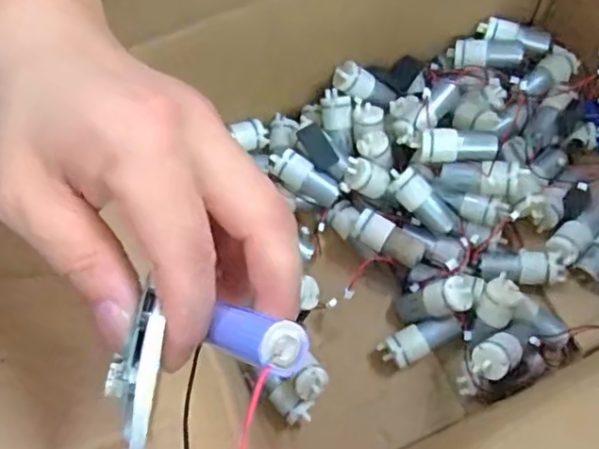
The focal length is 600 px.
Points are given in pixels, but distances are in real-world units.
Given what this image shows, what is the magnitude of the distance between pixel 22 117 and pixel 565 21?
21.91 inches

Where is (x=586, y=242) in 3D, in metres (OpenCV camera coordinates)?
(0.237, 0.015, 0.492)

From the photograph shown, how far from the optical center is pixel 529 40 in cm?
56.5

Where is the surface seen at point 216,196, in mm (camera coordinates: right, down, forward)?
(-23, -8, 168)

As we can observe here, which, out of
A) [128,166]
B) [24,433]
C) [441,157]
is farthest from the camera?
[441,157]

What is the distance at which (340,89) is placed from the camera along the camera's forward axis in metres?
0.528

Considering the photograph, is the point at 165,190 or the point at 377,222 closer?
the point at 165,190

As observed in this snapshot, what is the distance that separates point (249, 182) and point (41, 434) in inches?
6.15

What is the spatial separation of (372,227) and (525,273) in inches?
5.12

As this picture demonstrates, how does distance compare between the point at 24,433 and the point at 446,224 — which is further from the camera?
the point at 446,224

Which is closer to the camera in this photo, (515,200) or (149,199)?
(149,199)

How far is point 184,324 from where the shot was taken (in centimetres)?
16.7

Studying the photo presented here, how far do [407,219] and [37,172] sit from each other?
384 millimetres

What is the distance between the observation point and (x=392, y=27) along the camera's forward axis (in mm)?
525

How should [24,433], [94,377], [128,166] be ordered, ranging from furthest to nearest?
[94,377]
[24,433]
[128,166]

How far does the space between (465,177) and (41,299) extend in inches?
13.07

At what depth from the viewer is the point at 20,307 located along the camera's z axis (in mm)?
264

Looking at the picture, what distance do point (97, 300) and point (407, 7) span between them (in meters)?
0.426

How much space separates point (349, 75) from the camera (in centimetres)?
51.8

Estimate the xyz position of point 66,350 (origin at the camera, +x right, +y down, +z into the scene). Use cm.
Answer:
(-10.7, 5.8, 27.3)

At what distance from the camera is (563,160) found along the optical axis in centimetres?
52.3

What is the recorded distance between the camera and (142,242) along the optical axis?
160 mm

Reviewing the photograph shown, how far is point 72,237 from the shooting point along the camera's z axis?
0.169m
